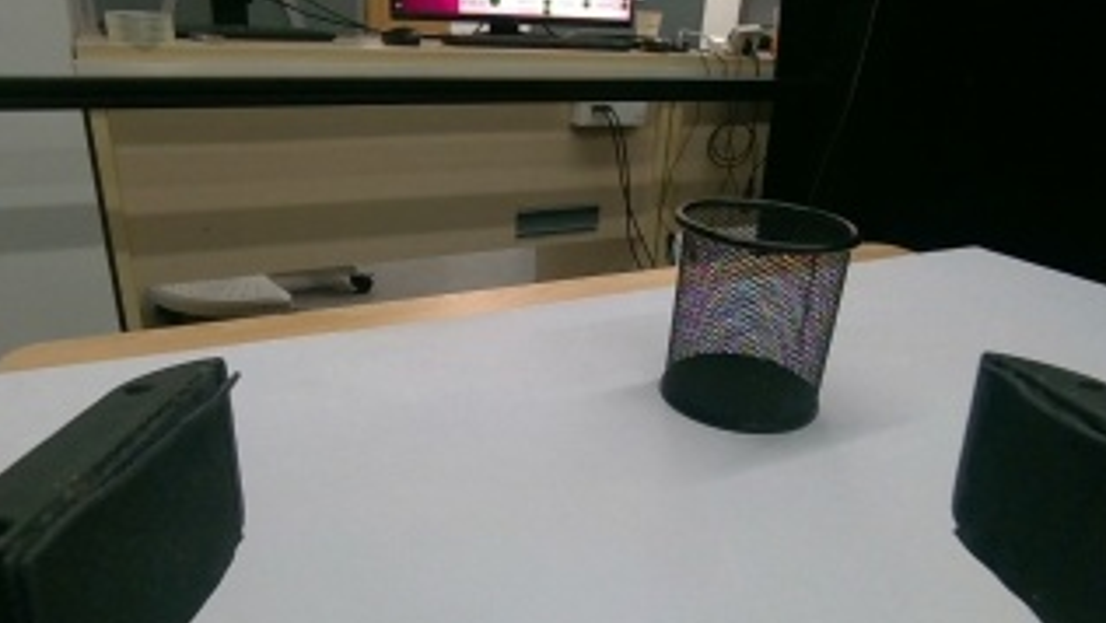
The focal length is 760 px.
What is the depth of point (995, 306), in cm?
56.7
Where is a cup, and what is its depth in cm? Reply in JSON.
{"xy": [757, 316], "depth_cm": 35.6}
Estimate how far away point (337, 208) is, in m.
1.507
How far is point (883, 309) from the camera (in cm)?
55.3
